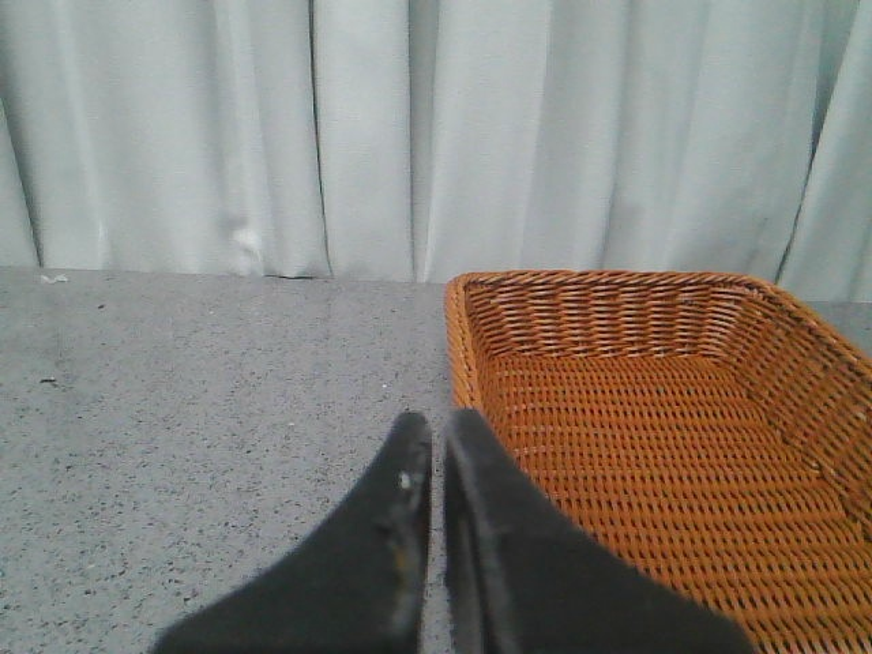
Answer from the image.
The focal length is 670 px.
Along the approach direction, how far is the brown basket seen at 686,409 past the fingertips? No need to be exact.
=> 28 cm
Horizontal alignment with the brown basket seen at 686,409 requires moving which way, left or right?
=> right
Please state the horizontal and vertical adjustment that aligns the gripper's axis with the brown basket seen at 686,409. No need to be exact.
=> 16 cm right, then 14 cm down
